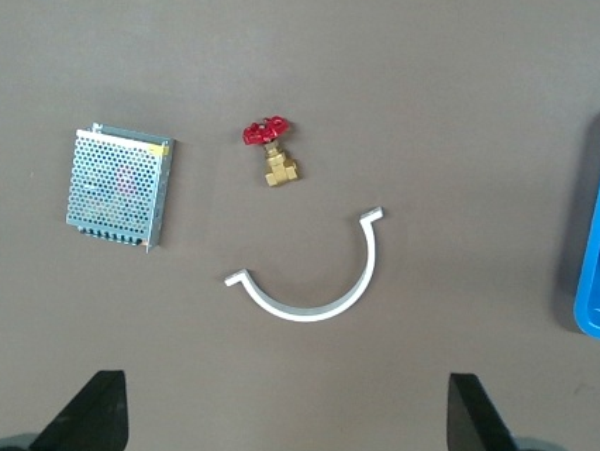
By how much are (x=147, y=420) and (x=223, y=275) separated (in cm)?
22.0

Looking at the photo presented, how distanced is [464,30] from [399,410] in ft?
1.501

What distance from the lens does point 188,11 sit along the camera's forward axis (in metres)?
0.606

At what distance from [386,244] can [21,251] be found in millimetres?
445

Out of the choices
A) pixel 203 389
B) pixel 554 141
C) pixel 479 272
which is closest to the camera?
pixel 554 141

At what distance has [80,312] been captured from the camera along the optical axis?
2.272 feet

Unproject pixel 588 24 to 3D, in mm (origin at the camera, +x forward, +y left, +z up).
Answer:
(570, -314, 219)

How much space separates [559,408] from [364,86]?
455 millimetres

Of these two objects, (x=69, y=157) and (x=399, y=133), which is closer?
(x=399, y=133)

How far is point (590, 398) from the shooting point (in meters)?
0.656

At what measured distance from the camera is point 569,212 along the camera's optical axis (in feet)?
2.011

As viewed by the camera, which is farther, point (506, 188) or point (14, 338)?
point (14, 338)

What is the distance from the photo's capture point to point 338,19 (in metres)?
0.593

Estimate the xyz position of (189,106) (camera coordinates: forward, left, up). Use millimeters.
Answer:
(628, 127, 138)

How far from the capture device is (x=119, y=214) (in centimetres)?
63.2

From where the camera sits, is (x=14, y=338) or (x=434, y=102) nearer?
(x=434, y=102)

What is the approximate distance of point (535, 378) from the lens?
657 millimetres

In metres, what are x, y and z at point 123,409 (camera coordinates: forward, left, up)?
(0.157, 0.049, -0.051)

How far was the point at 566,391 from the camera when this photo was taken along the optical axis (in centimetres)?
65.7

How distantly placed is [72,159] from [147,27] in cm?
18.0

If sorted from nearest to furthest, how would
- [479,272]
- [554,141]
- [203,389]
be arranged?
[554,141] < [479,272] < [203,389]

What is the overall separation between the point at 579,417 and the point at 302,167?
456mm

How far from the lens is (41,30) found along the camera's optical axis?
625 millimetres
